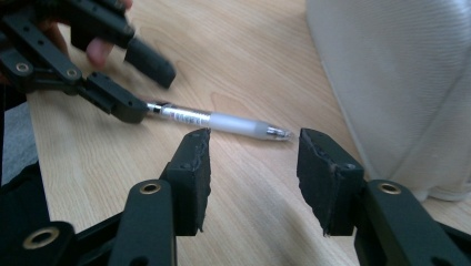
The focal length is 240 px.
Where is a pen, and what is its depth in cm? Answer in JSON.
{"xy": [221, 122], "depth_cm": 15.8}
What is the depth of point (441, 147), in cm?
8.4
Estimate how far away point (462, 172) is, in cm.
9.5
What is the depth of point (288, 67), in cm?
19.6
